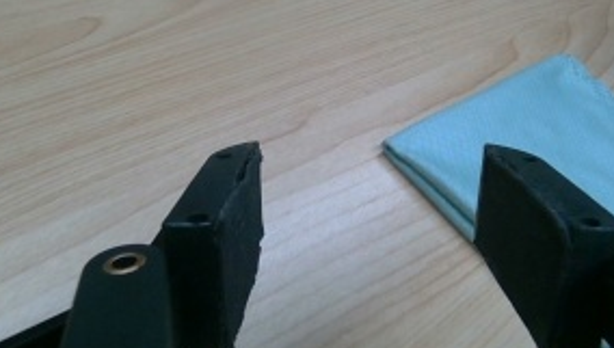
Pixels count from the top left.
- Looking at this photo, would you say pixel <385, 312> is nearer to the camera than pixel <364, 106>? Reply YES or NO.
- YES
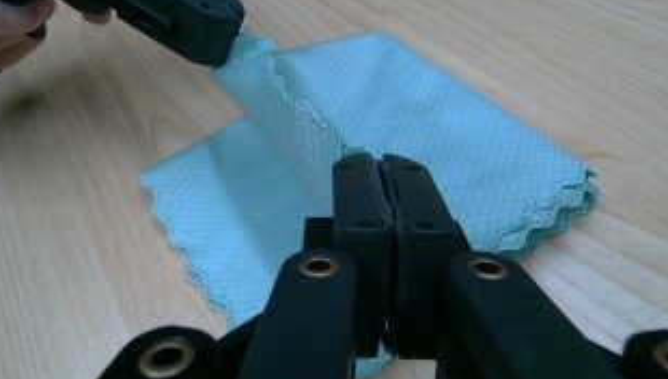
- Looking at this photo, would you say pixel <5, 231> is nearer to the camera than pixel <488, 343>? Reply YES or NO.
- NO
